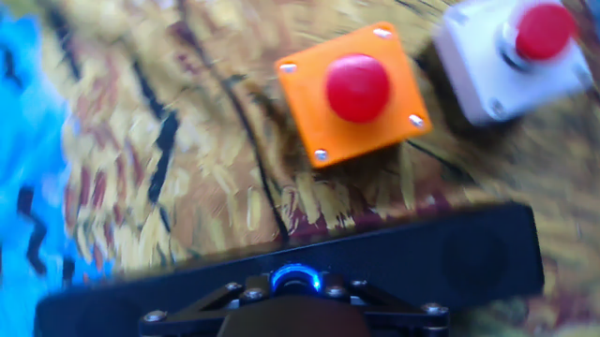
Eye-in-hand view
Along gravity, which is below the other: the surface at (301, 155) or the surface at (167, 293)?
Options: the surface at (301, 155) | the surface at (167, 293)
the surface at (301, 155)
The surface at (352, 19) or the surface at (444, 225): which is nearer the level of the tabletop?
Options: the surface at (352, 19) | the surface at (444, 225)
the surface at (352, 19)
